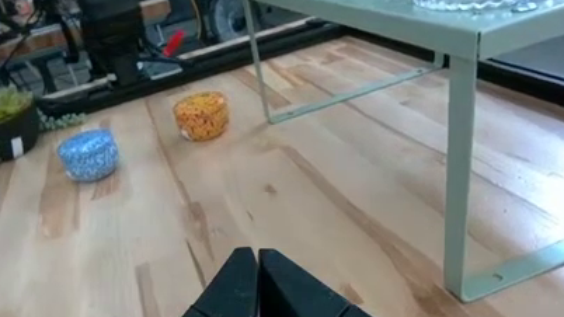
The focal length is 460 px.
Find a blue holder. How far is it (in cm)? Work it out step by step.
Position in the image: (87, 150)
Endpoints: (66, 168), (115, 143)
Apparent size = sqrt((115 - 66)^2 + (168 - 143)^2) = 55 px
Physical size ≈ 5.7 cm
Distance from the camera = focal length * physical size / apparent size = 460 * 5.7 / 55 = 47.7 cm
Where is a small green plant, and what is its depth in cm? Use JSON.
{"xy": [9, 100], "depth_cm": 59.4}
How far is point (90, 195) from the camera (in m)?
0.468
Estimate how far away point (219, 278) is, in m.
0.089
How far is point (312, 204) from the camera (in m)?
0.369
